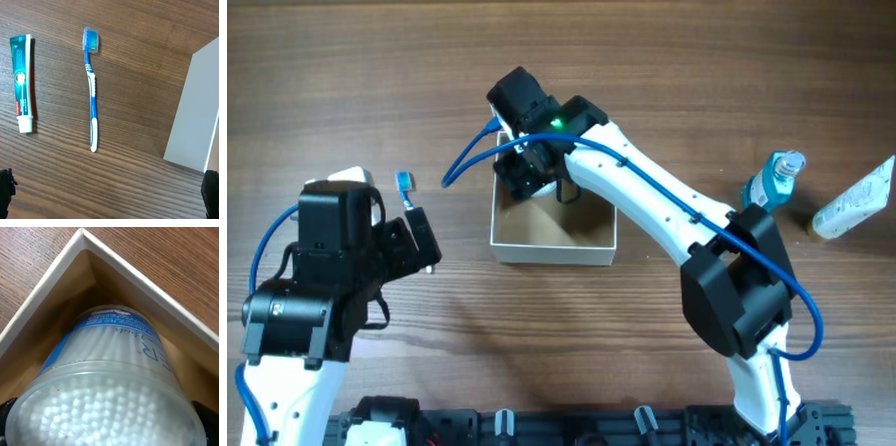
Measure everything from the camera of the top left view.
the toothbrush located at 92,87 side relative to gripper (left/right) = left
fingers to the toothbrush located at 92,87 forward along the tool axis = 206mm
